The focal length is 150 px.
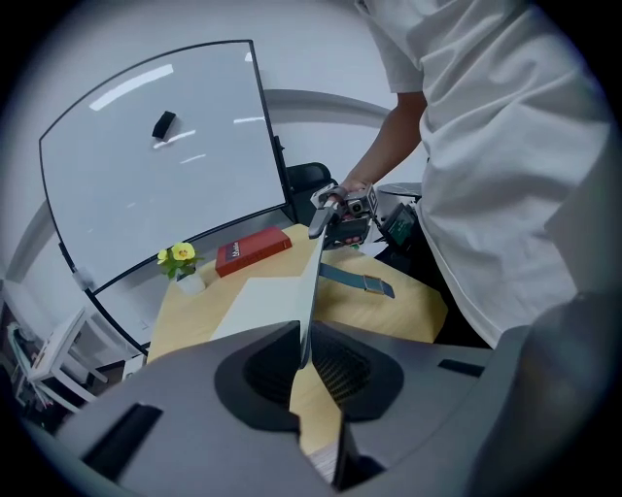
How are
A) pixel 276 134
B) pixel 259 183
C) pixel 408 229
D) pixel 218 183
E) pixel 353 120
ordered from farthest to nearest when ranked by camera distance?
1. pixel 353 120
2. pixel 276 134
3. pixel 259 183
4. pixel 218 183
5. pixel 408 229

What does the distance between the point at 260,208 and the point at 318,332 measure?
2.178 ft

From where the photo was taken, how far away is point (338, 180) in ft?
3.798

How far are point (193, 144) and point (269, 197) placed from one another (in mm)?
405

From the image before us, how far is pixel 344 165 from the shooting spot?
3.734ft

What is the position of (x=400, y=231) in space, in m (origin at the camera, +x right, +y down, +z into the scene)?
(0.259, -0.049, 0.380)

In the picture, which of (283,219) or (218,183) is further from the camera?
(283,219)

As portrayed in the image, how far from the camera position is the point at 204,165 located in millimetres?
476

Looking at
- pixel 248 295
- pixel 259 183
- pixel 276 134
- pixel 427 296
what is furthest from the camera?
pixel 276 134

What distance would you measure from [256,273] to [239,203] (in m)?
0.372

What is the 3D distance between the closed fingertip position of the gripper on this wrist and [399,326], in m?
0.182

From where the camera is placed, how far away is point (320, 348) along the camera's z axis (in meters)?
0.093

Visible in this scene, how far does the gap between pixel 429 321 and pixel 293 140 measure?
115.1 centimetres

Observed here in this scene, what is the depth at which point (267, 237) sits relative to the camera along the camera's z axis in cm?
52.5

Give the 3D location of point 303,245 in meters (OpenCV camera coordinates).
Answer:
(-0.022, -0.013, 0.500)

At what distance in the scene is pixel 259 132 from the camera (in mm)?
530

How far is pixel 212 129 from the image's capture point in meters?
0.433

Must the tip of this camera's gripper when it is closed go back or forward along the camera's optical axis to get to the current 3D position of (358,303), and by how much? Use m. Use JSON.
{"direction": "forward", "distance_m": 0.151}

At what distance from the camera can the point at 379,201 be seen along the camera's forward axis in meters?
1.452

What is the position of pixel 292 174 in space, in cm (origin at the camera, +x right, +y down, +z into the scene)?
(-11.6, -47.8, 87.7)

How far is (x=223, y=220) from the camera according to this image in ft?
1.946

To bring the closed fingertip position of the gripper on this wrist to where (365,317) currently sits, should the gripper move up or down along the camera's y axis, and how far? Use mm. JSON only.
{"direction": "down", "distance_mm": 67}

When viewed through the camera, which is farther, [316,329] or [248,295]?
[248,295]

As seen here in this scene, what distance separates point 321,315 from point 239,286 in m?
0.242

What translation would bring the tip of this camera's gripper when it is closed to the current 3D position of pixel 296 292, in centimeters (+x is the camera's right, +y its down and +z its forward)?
(-3.6, 3.9, 19.1)

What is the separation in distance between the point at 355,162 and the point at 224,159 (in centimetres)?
109.2

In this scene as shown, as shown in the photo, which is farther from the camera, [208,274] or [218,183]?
[218,183]
